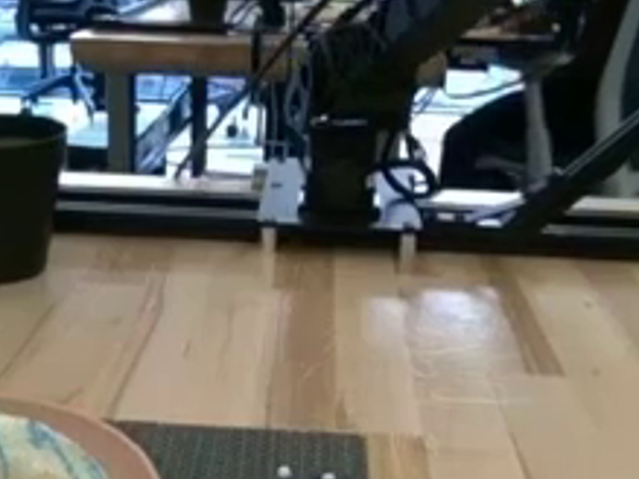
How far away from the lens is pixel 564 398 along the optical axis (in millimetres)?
515

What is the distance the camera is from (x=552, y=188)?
74.3 cm

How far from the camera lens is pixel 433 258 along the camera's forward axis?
730 millimetres

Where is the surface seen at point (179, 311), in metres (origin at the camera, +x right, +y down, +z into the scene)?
(-0.091, 0.047, 0.601)

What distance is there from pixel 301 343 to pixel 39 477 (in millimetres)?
271

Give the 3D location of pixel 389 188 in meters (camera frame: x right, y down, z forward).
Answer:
(0.054, -0.039, 0.778)

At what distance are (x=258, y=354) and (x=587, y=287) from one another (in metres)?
0.27

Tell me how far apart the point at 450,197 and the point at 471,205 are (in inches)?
1.05

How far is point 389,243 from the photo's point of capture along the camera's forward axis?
74.1 centimetres

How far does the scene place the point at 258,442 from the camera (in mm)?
449

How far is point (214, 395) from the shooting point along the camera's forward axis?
0.49m

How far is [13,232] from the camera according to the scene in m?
0.63

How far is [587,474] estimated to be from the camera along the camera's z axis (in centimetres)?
44.1

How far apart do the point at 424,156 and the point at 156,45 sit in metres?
0.65

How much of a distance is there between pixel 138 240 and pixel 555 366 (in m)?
0.34

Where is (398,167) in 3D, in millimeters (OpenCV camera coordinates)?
(59, -53, 758)

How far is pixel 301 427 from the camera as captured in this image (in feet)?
1.53
